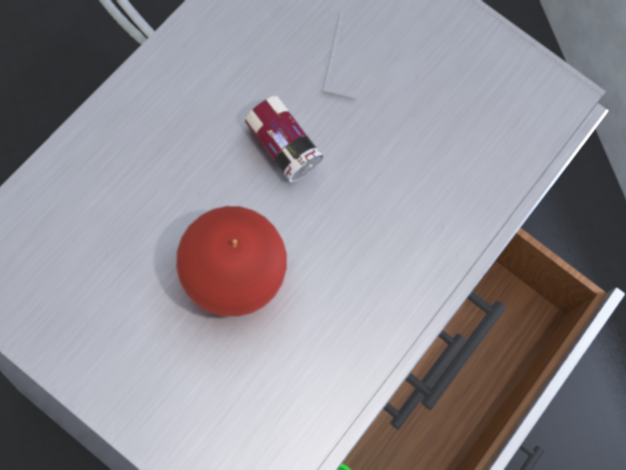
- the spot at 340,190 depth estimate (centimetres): 79.2
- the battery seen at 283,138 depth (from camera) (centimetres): 76.5
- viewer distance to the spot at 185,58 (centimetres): 81.2
